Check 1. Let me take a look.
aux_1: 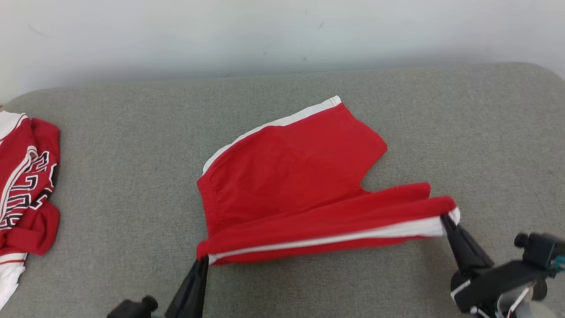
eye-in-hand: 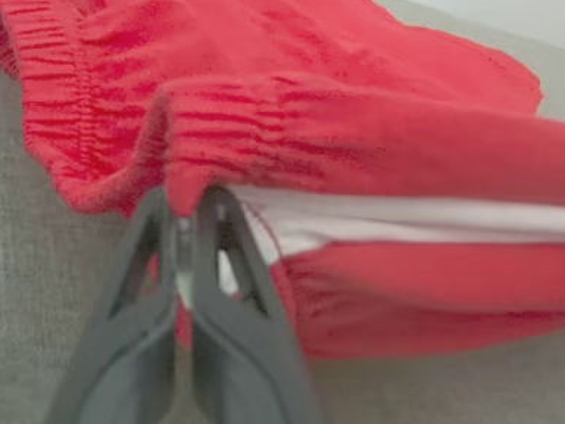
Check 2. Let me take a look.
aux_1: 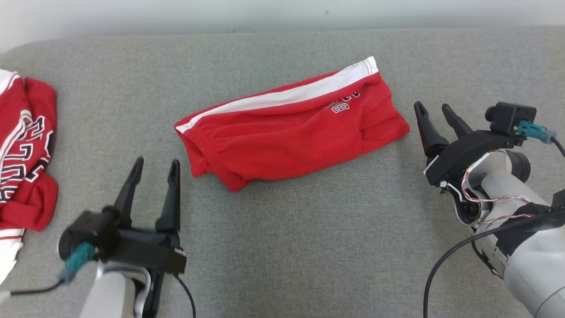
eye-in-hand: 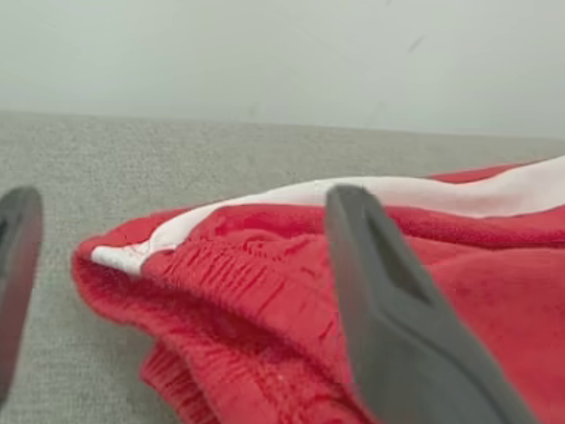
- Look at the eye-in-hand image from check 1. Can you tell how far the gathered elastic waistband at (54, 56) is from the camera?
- 16.1 centimeters.
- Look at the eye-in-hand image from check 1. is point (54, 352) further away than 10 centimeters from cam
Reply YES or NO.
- YES.
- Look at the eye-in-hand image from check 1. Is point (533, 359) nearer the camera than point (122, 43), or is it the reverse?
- Point (122, 43).
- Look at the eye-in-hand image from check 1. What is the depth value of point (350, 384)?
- 19.4 centimeters.
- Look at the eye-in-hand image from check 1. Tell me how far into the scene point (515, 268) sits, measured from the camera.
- 15.6 centimeters.
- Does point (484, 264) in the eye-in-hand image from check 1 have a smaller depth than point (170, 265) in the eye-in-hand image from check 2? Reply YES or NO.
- YES.
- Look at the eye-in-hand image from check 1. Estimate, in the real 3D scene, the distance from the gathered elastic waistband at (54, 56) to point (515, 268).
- 11.3 centimeters.
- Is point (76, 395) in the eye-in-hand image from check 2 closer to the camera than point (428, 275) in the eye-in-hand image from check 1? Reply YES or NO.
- NO.
